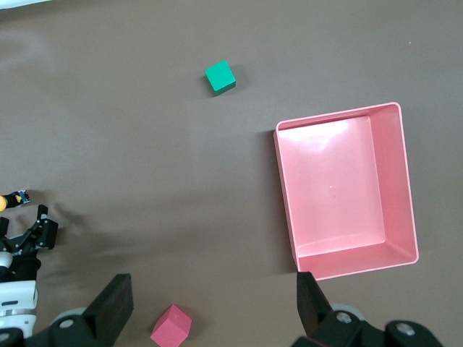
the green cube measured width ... 4.8cm
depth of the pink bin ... 62.8cm
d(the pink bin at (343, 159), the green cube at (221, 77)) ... 32.3cm
